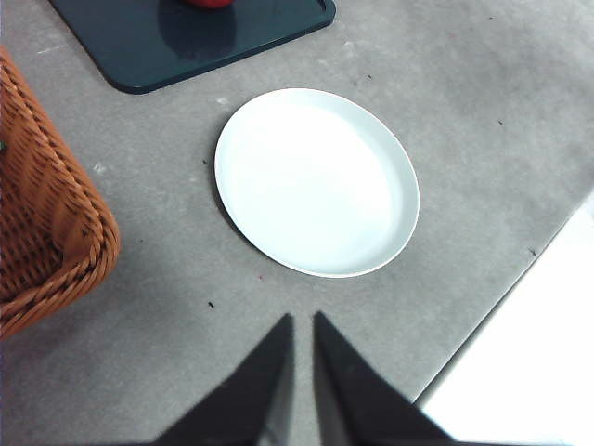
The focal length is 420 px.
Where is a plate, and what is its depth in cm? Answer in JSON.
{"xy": [243, 199], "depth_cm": 34.9}
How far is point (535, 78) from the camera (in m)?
0.56
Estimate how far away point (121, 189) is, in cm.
32.6
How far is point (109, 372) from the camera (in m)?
0.27
